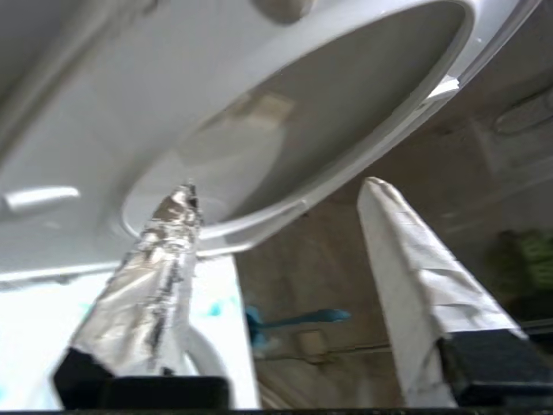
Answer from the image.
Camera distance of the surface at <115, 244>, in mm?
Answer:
Approximately 375 millimetres
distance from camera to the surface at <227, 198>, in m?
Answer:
Approximately 0.456 metres
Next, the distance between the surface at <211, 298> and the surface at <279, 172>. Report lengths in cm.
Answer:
Approximately 22.2 centimetres
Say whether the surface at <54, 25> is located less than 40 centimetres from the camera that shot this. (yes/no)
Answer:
Yes
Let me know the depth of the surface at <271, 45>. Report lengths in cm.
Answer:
Approximately 21.3 centimetres
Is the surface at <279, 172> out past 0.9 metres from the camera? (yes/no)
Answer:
No
